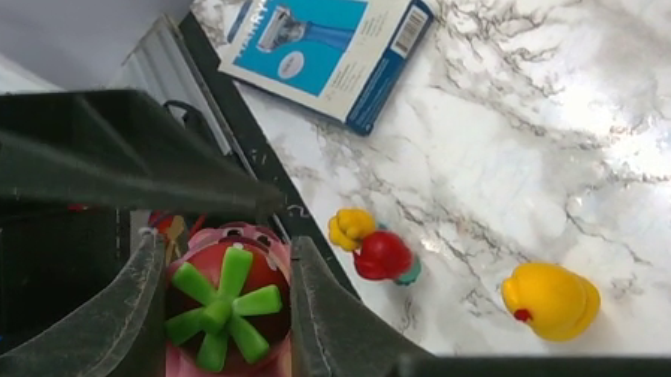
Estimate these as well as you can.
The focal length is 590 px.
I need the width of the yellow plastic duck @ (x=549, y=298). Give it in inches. Probably around 1.4 in.
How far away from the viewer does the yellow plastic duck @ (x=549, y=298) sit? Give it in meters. It's 0.300 m away.
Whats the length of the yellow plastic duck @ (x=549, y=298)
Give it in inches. That's around 1.9 in.
